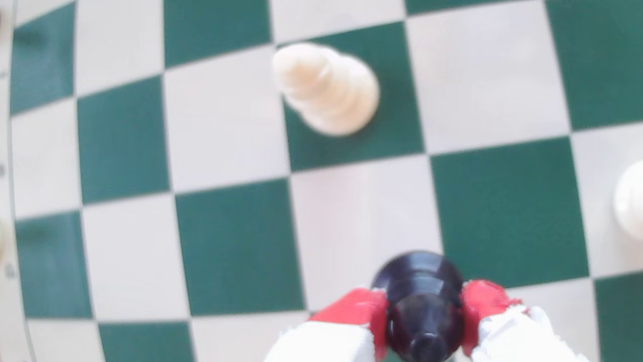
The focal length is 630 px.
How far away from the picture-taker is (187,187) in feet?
0.579

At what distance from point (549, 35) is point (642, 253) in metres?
0.062

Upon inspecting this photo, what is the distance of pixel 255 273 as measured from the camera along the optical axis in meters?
0.169

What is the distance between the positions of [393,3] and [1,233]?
0.160 meters

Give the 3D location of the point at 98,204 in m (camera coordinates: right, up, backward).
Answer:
(-0.072, -0.008, -0.186)

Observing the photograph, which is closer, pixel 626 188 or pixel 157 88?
pixel 626 188

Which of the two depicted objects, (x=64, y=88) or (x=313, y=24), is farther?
(x=64, y=88)

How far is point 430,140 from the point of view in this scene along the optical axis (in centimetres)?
15.8

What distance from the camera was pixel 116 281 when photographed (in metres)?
0.182

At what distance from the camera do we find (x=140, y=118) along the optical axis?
183mm

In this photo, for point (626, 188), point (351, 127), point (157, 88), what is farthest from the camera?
point (157, 88)

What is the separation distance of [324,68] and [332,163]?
3.9 centimetres

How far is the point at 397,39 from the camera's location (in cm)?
16.2

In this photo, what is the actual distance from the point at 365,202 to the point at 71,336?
0.365 feet

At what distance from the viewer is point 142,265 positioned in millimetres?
180

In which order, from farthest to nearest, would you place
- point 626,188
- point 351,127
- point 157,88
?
point 157,88, point 351,127, point 626,188

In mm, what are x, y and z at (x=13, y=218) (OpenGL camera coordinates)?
(-115, -14, -198)

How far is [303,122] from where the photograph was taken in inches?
6.62

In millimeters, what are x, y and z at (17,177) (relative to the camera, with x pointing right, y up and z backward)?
(-112, 1, -198)

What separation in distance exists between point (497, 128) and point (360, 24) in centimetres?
4.7

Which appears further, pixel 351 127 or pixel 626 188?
pixel 351 127

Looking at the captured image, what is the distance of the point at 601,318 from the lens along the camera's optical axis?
5.62 inches

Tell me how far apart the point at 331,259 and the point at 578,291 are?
64 millimetres
